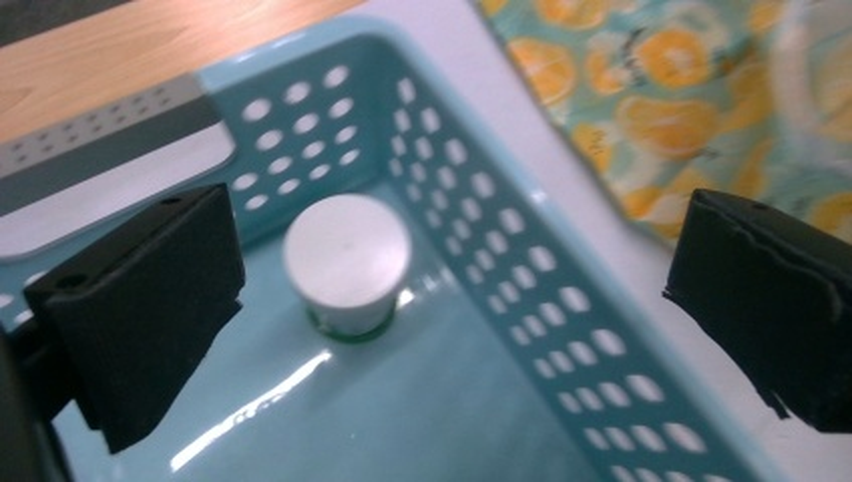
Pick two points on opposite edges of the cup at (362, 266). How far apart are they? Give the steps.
Actual size ≈ 4.0 cm
Edge pixels: (284, 266), (408, 266)
Apparent size = 408 − 284 = 124 px
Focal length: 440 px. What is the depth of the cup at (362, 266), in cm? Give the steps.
Depth = focal length × actual size ÷ apparent size = 440 × 4.0 ÷ 124 = 14.2 cm
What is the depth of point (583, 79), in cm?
25.0
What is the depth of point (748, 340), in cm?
7.1
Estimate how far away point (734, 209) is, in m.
0.073
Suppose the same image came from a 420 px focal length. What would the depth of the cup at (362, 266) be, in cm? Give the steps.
Depth = focal length × actual size ÷ apparent size = 420 × 4.0 ÷ 124 = 13.5 cm
